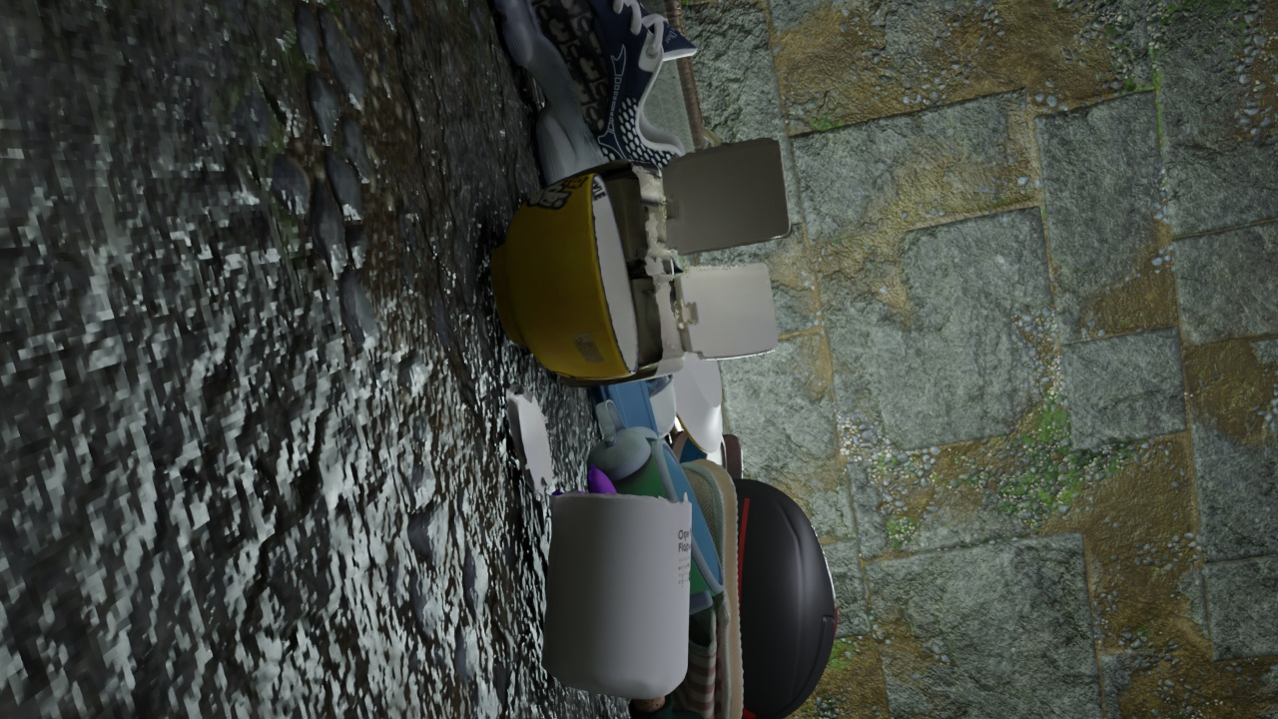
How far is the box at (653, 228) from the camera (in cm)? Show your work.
Opposite edges: (537, 353), (767, 351)
True size ≈ 15.4 cm
Size in pixels = √((767 − 537)² + (353 − 351)²) = 230 px
Focal length ≈ 920 px
Depth = focal length × true size / size in pixels = 920 × 15.4 / 230 = 61.6 cm
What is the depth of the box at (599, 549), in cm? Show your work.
Opposite edges: (528, 396), (568, 686)
True size ≈ 15.7 cm
Size in pixels = √((568 − 528)² + (686 − 396)²) = 293 px
Depth = focal length × true size / size in pixels = 920 × 15.7 / 293 = 49.3 cm
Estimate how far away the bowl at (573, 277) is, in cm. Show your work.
Opposite edges: (558, 181), (603, 381)
True size ≈ 11.8 cm
Size in pixels = √((603 − 558)² + (381 − 181)²) = 205 px
Depth = focal length × true size / size in pixels = 920 × 11.8 / 205 = 53.0 cm
